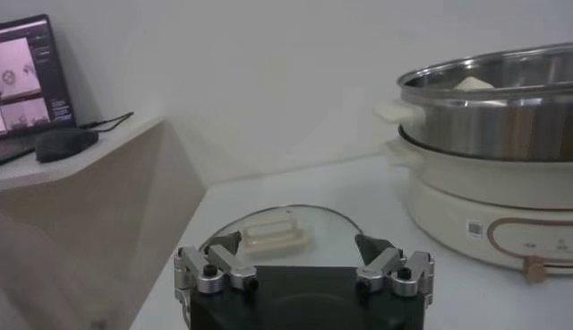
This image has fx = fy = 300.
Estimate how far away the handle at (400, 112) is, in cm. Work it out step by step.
Actual size: about 6.7 cm
Endpoints: (373, 112), (423, 112)
Size in pixels = 423 - 373 = 50 px
Depth = focal length * actual size / size in pixels = 300 * 6.7 / 50 = 40.2 cm
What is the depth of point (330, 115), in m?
0.710
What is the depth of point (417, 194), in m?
0.428
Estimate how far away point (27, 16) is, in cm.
65.4
